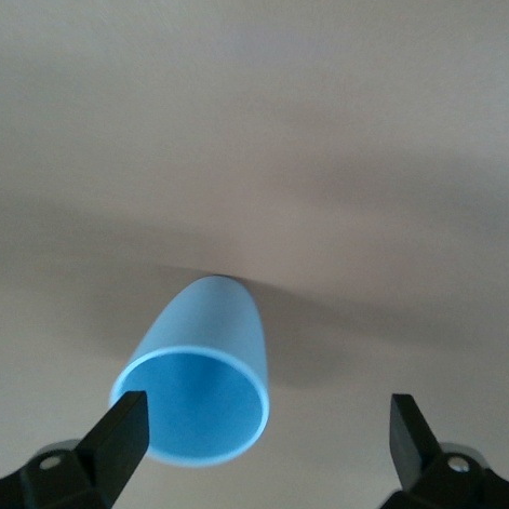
<question>I need to line up with the cup seen at x=198, y=363. How far sideways?</question>
<answer>5.8 cm left.</answer>
<question>How much does the wrist need to advance for the fingertips to be even with the cup seen at x=198, y=363?</question>
<answer>It's 12.0 cm.</answer>
